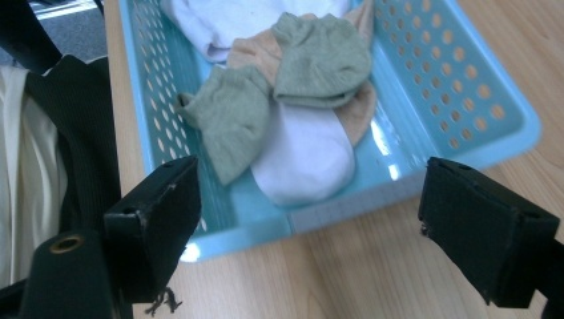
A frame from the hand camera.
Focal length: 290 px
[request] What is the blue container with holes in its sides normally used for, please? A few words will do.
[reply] Holding or carrying items
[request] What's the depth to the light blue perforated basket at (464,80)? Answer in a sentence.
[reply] It's roughly 18.8 centimeters from the lens.
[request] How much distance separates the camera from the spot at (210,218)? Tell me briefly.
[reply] 22.1 centimeters.
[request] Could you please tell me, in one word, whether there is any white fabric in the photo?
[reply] Yes
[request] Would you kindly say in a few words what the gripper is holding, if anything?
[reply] Nothing, it is empty
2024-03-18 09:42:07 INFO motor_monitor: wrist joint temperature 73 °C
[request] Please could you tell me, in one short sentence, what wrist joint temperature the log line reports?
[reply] The log line reports a wrist joint temperature of 73 °C.
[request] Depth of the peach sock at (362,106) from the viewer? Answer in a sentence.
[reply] The depth is 23.7 centimeters.
